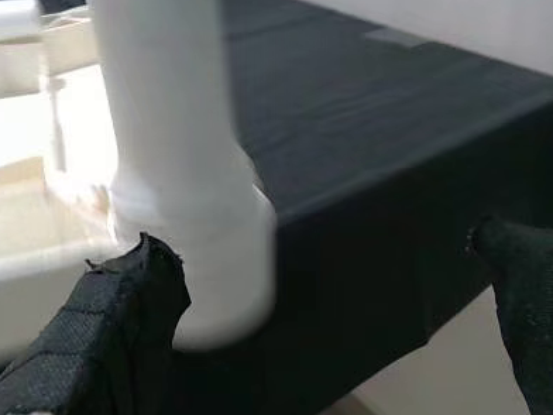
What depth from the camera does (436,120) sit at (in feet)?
1.21

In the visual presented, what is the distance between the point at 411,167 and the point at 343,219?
0.196 feet

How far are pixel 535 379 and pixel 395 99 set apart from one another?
1.116 ft

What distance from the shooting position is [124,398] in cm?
7.7

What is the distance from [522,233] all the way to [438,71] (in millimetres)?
380

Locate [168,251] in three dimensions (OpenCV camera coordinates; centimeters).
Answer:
(-1.9, 0.8, 10.2)

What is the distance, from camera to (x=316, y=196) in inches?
11.22

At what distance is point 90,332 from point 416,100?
359mm

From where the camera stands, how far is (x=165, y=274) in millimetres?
98

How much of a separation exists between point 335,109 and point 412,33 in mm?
221

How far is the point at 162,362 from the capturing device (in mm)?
94

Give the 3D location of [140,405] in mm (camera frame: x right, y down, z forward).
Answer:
(-19, 28, 82)

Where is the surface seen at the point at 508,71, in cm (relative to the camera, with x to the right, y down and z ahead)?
(18.4, -10.8, 43.8)

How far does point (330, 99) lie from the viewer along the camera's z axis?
404 mm

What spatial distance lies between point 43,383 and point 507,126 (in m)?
0.36

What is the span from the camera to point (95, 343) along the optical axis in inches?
2.80

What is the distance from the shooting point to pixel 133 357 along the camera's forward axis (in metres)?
0.08

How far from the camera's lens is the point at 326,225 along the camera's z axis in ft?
0.91
